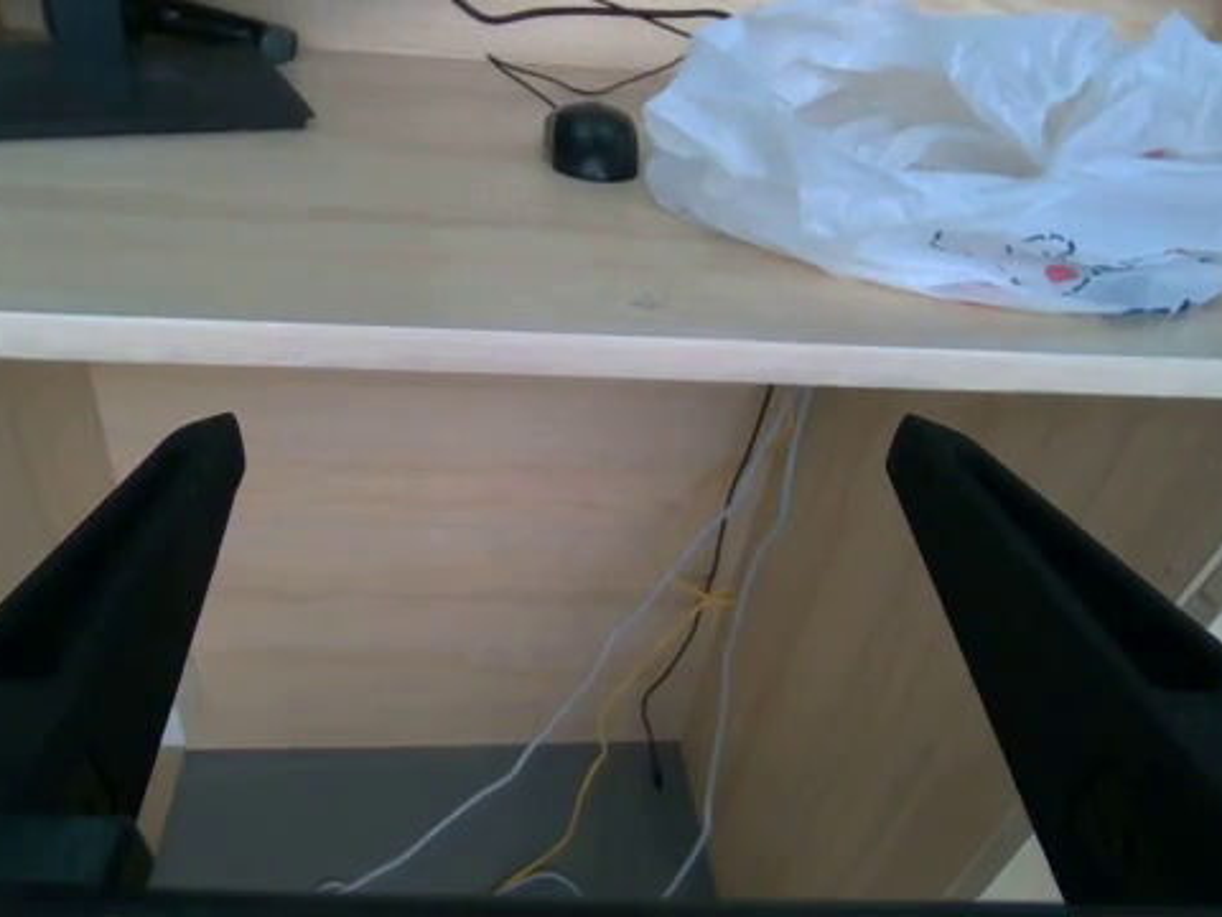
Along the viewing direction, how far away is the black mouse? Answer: 45.8 cm.
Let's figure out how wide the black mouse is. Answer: 5.2 cm.
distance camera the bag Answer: 46.6 cm.
